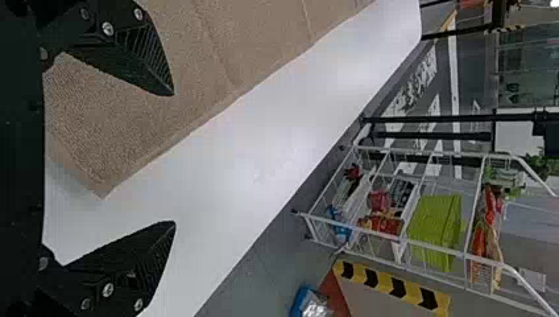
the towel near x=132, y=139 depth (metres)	0.27
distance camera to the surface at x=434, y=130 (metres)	4.28
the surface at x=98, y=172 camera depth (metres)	0.25
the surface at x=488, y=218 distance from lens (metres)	1.42
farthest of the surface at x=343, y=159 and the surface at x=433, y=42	surface at x=433, y=42
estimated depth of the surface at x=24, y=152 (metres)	0.09
